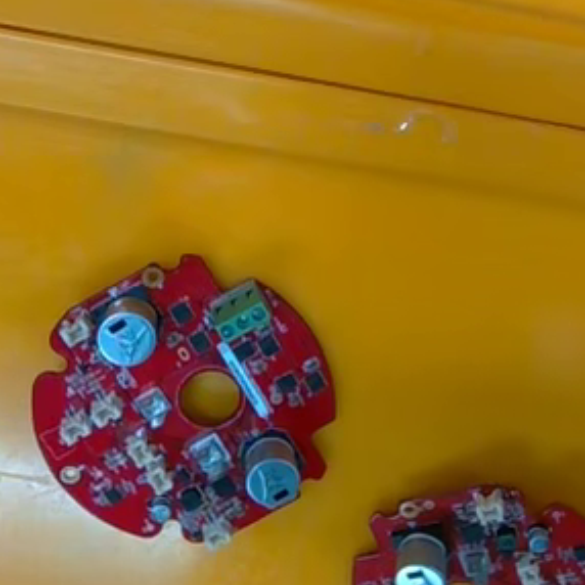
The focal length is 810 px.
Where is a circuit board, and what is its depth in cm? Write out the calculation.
Location: (117, 430)
Opposite edges: (59, 480), (308, 326)
Size in the image = √((308 - 59)² + (480 - 326)²) = 293 px
Real size ≈ 9.2 cm
Depth = focal length · real size / size in the image = 810 · 9.2 / 293 = 25.4 cm
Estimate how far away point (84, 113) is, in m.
0.16
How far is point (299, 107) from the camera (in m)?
0.16
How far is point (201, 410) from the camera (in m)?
0.25
